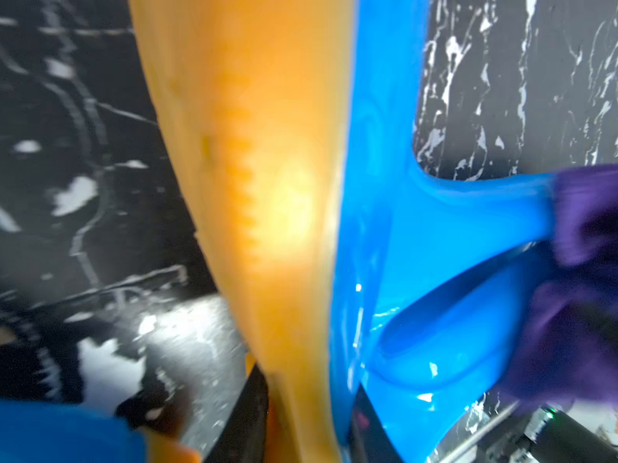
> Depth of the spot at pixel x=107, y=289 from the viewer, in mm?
About 96mm
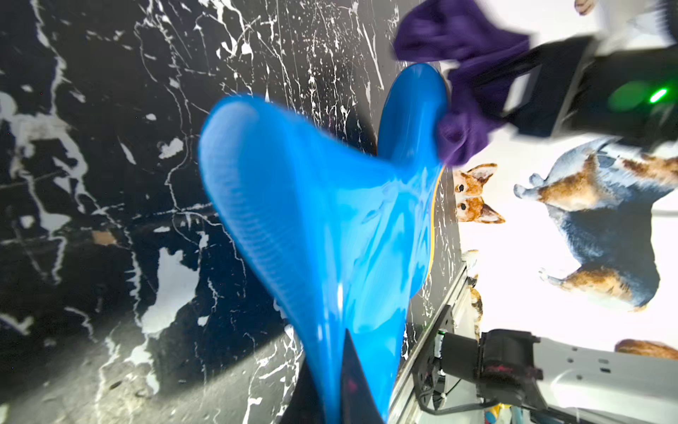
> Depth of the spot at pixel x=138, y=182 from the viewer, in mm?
About 122mm
